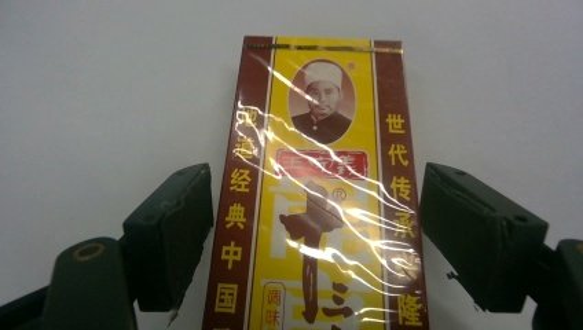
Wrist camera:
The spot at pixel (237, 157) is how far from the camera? ~86 millimeters
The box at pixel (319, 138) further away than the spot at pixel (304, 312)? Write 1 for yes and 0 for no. 1
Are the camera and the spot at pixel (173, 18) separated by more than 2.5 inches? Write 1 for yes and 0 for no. 1
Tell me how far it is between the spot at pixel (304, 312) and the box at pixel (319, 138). ~55 millimeters
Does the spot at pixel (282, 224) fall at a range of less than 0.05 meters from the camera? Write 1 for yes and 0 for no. 0
